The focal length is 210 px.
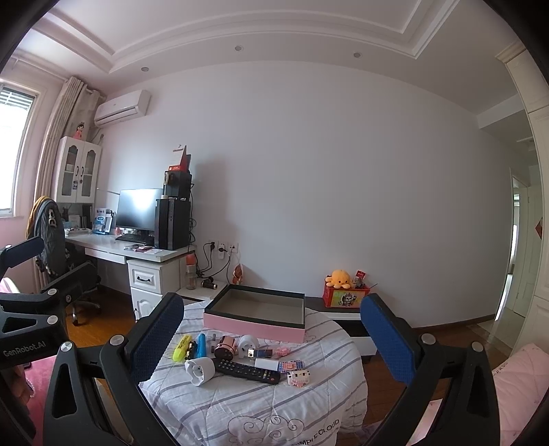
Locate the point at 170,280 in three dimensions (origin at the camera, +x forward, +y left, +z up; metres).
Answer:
(1.321, 0.692, -0.316)

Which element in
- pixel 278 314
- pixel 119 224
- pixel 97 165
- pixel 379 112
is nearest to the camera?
pixel 278 314

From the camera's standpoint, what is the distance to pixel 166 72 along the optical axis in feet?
5.332

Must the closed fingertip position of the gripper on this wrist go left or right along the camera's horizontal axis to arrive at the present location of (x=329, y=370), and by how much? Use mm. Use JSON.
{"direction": "right", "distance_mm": 131}

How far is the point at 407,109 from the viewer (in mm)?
1477

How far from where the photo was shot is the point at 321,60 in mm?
1479

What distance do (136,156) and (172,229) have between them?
1080 mm

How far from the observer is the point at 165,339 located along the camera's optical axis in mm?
84

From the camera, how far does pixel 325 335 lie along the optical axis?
551mm

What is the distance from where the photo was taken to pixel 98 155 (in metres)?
1.765

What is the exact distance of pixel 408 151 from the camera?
151.8 cm

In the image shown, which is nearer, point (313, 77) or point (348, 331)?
point (348, 331)

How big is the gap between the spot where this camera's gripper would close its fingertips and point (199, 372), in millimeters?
347

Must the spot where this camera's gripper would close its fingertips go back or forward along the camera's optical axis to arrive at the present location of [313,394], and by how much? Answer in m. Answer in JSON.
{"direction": "forward", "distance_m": 0.186}

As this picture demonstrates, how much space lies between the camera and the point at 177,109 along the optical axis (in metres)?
1.680

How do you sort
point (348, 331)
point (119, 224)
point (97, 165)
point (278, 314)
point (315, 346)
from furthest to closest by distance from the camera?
point (97, 165) > point (119, 224) > point (348, 331) > point (278, 314) > point (315, 346)

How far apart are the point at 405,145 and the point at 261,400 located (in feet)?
6.786

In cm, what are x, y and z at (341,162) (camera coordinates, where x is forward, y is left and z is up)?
(158.8, -57.5, 58.7)

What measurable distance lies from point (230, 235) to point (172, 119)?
51.39 inches

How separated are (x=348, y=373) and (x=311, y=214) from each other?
1355mm

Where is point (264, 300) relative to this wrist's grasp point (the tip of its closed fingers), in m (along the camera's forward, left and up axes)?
(0.624, 0.022, -0.205)

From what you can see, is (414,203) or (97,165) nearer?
(414,203)

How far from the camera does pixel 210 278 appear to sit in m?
1.676

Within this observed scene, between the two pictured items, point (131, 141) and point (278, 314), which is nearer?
point (278, 314)

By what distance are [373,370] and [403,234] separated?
3.761ft

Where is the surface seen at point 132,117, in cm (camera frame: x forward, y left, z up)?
(170.8, 152.3, 129.7)

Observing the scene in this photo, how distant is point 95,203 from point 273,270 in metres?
2.194
